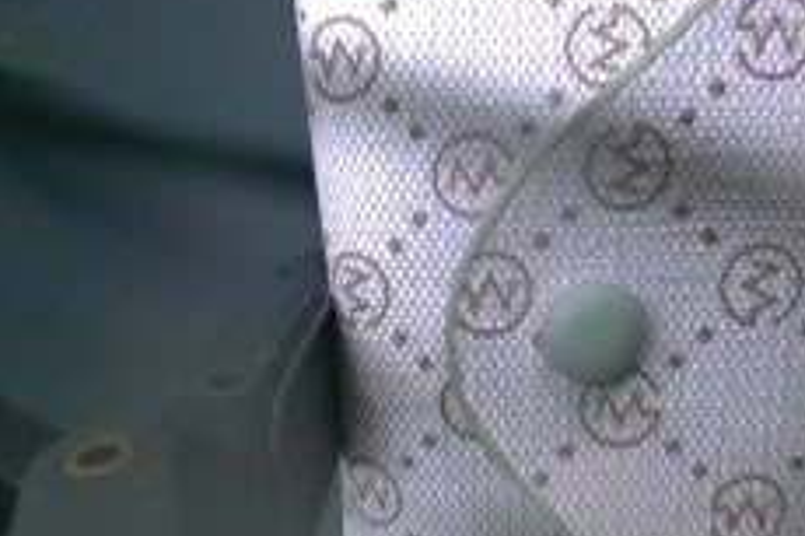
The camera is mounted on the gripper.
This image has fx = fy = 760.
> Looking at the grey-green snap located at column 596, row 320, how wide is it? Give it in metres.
0.01 metres
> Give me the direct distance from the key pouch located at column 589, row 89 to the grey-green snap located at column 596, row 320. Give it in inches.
1 inch
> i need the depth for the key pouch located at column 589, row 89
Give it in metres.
0.07 metres
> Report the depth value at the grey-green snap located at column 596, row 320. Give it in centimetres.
8 centimetres
